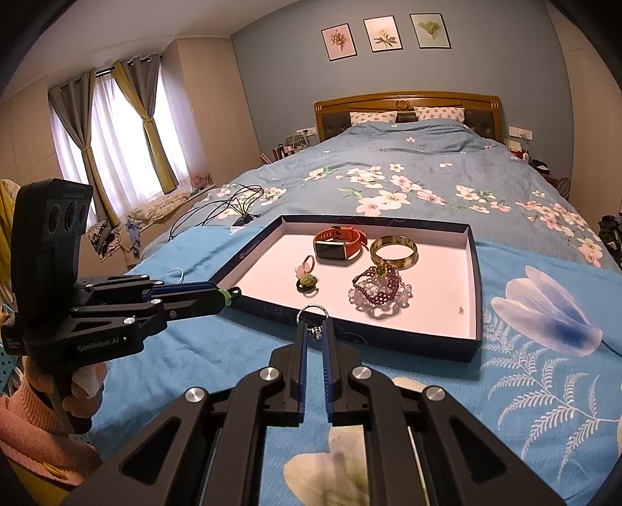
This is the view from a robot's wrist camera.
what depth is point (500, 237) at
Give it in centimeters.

Maybe 39.7 cm.

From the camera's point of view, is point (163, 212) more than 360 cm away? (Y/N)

N.

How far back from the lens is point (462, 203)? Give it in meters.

0.567 m from the camera.

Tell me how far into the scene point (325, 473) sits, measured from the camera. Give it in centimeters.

11.8 cm from the camera.

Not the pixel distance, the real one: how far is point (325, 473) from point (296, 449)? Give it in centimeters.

They're about 2.9 cm apart.

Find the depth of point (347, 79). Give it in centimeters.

Its depth is about 176.1 cm.

